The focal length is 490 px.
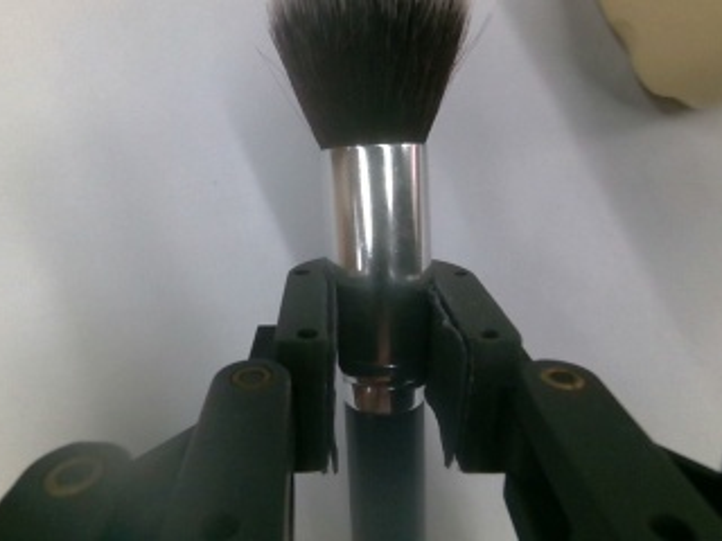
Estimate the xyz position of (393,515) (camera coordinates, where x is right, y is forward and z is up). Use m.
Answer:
(0.006, 0.089, -0.044)

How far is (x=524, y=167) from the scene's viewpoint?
15.1 centimetres

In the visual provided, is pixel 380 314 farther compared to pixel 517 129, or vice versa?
pixel 517 129

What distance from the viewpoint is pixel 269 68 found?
151mm

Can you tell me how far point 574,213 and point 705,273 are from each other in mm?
42

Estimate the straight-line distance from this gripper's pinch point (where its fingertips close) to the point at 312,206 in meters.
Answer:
0.046

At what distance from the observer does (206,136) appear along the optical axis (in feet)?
0.485

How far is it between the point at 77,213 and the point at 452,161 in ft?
0.377

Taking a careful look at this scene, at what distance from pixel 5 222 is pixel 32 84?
1.74 inches

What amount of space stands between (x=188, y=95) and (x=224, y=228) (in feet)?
0.143

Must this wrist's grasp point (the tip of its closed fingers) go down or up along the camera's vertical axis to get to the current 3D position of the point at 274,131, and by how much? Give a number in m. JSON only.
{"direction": "up", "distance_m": 0.049}

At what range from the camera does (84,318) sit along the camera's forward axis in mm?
141

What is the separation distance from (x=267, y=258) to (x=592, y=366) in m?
0.100

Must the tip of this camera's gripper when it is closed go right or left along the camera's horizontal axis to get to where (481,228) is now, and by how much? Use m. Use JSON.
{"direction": "right", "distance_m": 0.034}

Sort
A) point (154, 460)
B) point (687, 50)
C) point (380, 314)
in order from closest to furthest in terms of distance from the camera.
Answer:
1. point (154, 460)
2. point (380, 314)
3. point (687, 50)

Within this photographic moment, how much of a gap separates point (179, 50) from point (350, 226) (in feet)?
0.357

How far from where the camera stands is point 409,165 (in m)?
0.078

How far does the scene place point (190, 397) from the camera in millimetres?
141

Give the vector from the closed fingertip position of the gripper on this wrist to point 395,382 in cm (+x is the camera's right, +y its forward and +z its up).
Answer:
(0.4, -2.5, -1.4)

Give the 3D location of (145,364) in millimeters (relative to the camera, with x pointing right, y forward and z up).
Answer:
(-64, 141, -28)

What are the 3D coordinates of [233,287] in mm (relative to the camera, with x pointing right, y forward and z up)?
(-38, 144, -5)

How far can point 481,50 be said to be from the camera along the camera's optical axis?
0.154m

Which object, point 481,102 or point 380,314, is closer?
point 380,314

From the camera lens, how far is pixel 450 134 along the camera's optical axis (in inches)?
5.96

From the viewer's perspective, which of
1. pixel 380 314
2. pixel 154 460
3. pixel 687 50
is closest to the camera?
pixel 154 460

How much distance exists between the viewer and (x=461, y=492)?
5.30 inches

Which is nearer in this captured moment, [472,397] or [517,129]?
[472,397]
